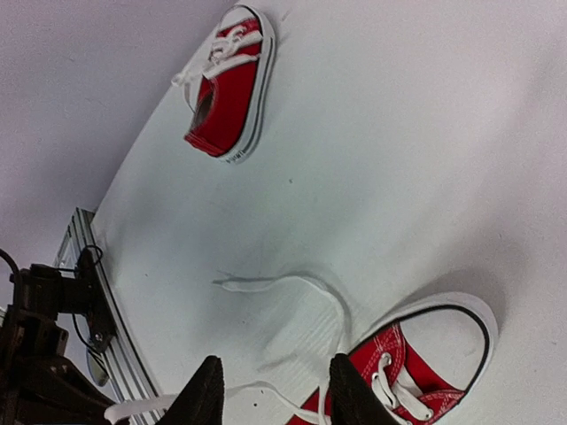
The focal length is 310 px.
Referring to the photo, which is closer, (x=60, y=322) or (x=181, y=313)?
(x=181, y=313)

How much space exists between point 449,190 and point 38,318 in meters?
0.336

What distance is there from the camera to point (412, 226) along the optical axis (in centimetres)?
23.0

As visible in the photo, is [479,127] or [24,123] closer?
[479,127]

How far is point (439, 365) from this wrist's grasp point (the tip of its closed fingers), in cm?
12.5

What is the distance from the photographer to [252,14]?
1.163ft

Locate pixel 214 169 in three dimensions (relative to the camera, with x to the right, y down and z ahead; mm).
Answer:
(-77, -55, 371)

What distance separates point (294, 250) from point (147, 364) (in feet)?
0.918

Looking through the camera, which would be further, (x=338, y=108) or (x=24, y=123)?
(x=24, y=123)

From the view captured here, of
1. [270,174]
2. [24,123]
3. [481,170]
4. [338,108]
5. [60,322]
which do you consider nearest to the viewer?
[481,170]

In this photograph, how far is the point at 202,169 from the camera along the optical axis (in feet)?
1.264

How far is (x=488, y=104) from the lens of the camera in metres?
0.209

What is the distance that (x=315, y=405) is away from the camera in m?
0.212

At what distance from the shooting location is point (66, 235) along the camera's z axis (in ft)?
1.854

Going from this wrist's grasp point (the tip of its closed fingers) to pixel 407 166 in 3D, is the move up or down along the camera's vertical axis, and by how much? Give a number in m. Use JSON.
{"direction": "up", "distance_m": 0.092}

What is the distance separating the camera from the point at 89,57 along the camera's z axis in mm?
393

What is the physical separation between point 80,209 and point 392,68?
619mm

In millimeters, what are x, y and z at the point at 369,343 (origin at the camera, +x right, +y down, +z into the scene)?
(66, 93, 198)

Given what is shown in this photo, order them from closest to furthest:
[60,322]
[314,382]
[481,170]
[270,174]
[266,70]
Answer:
[481,170] < [314,382] < [270,174] < [266,70] < [60,322]

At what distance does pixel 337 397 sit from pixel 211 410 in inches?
1.40

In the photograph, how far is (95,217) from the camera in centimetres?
54.9

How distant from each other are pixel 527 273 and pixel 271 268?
22.7cm

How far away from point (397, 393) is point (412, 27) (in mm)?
338

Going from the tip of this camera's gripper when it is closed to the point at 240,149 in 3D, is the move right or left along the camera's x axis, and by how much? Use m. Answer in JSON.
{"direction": "left", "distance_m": 0.042}

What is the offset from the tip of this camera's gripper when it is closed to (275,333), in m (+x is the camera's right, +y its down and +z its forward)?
(-0.003, 0.062, 0.181)

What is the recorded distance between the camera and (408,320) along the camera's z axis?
18.2 centimetres

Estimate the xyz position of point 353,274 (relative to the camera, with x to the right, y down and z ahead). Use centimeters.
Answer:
(6.4, 5.1, 24.9)
